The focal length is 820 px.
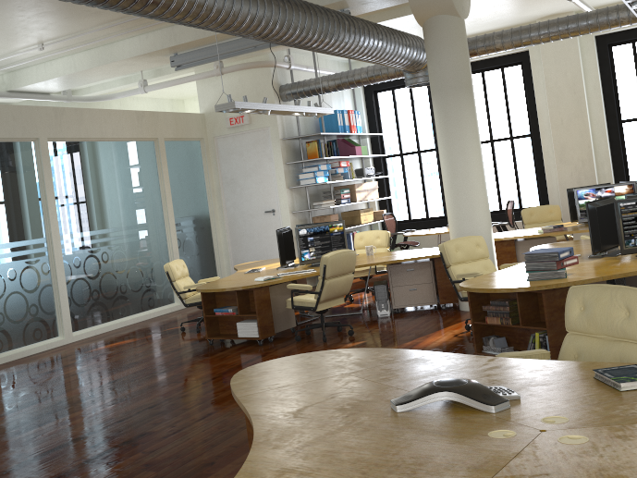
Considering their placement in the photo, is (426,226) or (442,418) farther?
(426,226)

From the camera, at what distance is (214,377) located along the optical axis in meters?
8.26

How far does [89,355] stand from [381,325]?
3.74 m

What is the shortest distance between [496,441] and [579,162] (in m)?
13.9

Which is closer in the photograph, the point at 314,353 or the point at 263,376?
the point at 263,376

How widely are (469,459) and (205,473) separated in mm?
2802

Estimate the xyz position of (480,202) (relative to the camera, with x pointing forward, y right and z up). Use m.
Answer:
(10.58, 1.97, 0.46)

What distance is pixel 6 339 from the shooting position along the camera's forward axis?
35.0 feet

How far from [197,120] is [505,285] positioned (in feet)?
30.4

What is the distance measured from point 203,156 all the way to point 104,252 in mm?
3514

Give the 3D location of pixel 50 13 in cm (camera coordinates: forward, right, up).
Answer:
(1000, -341, 288)

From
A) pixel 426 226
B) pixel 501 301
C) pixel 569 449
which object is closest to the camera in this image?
pixel 569 449

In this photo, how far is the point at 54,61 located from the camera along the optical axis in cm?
1283

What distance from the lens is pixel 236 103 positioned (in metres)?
10.1

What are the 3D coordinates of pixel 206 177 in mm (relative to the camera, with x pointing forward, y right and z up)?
(15427, -2124, 1175)

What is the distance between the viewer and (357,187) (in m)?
16.3

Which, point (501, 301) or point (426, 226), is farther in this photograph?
point (426, 226)

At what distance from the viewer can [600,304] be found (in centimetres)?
465

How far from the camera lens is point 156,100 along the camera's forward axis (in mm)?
18954

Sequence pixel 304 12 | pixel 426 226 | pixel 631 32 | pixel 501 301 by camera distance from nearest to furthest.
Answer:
pixel 501 301 → pixel 304 12 → pixel 631 32 → pixel 426 226

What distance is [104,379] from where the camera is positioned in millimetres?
8727

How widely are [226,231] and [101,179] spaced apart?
11.2 ft

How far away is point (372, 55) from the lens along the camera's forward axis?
1060 cm
